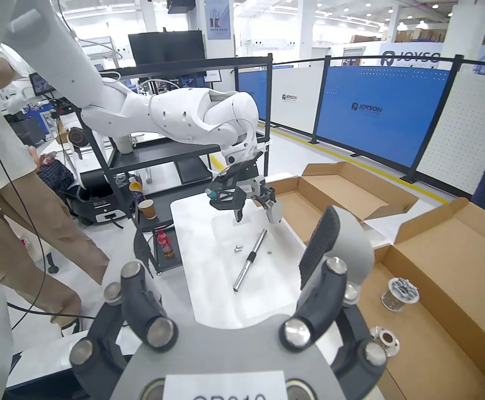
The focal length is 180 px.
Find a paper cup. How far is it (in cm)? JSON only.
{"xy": [146, 208], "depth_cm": 107.5}
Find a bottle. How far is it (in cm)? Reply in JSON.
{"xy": [165, 242], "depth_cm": 117.6}
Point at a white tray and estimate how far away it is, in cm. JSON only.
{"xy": [212, 288], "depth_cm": 42.9}
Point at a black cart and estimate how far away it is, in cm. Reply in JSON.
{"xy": [163, 160], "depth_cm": 89.6}
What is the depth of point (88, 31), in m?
3.26
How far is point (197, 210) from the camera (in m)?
0.67
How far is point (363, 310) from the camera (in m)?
0.37
